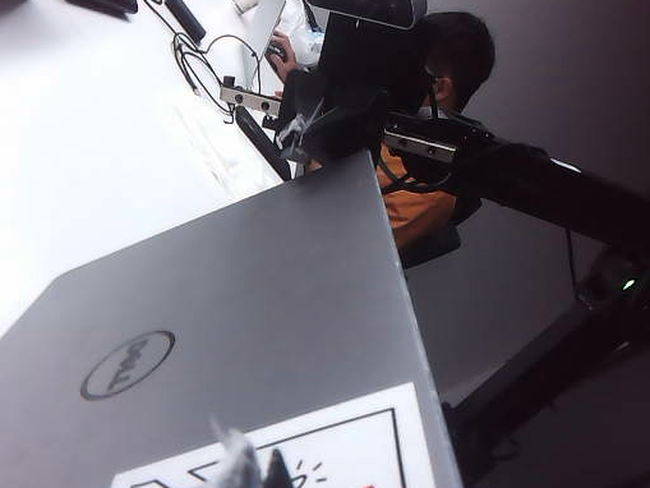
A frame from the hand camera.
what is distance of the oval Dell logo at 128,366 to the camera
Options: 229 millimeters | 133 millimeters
229 millimeters

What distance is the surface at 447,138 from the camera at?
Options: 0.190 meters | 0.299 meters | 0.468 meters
0.468 meters

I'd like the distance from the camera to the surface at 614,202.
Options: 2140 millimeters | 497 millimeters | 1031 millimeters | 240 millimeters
497 millimeters

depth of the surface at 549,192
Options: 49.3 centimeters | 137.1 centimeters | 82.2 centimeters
49.3 centimeters

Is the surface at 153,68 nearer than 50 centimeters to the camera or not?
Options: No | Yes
No

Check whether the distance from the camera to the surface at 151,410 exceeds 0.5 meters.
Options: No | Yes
No

